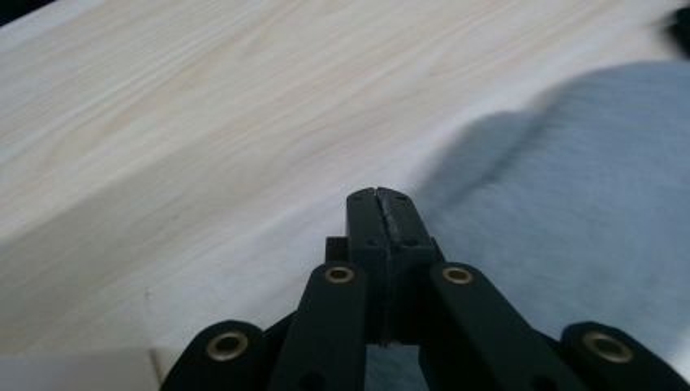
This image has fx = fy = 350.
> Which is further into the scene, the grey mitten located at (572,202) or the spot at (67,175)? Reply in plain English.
I'd go with the spot at (67,175).
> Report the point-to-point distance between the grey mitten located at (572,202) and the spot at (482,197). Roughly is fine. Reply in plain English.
They're about 3 cm apart.
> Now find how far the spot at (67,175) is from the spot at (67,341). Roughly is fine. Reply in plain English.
Straight line: 8 cm.
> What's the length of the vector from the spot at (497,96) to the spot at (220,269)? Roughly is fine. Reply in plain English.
Estimated: 14 cm.
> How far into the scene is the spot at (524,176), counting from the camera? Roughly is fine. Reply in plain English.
Approximately 15 cm.
